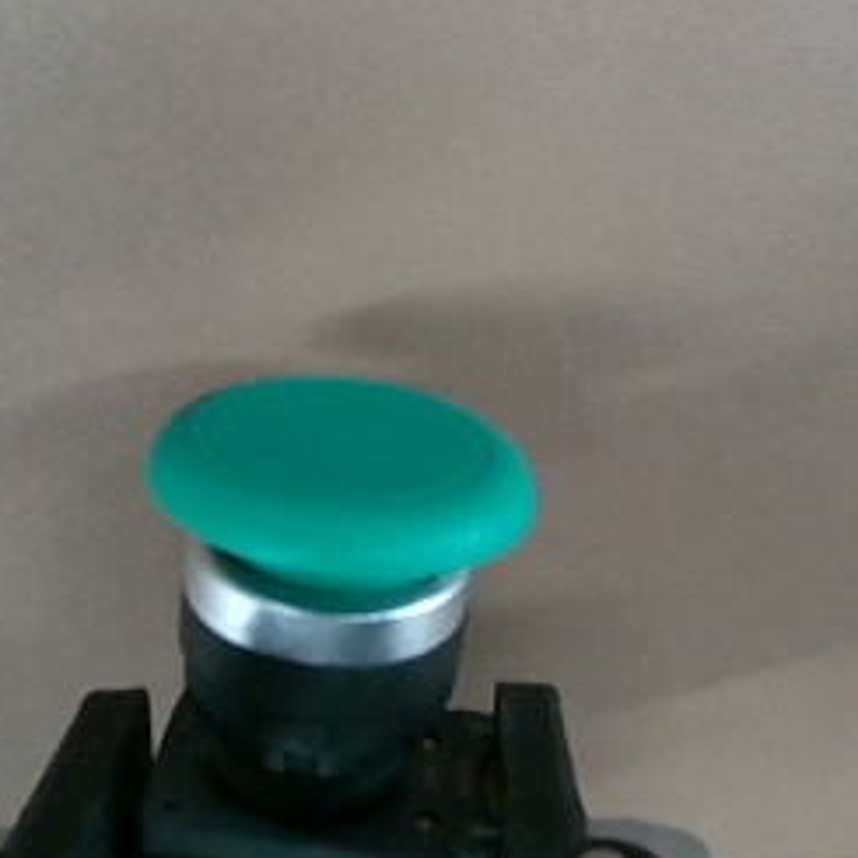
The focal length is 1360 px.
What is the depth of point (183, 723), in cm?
14.1
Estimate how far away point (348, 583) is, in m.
0.126
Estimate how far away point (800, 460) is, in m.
0.155
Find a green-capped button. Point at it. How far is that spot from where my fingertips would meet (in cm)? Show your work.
Where the fingertips would meet: at (321, 762), depth ≈ 16.4 cm
Green-capped button: at (337, 481), depth ≈ 13.2 cm
Forward = object depth - fingertip depth = 13.2 - 16.4 = -3.2 cm
Right of the fingertips ≈ 0.4 cm
Down from the fingertips ≈ -4.0 cm
Total distance = √(forward² + right² + down²) = √((-3.2)² + 0.4² + (-4.0)²) = 5.1 cm
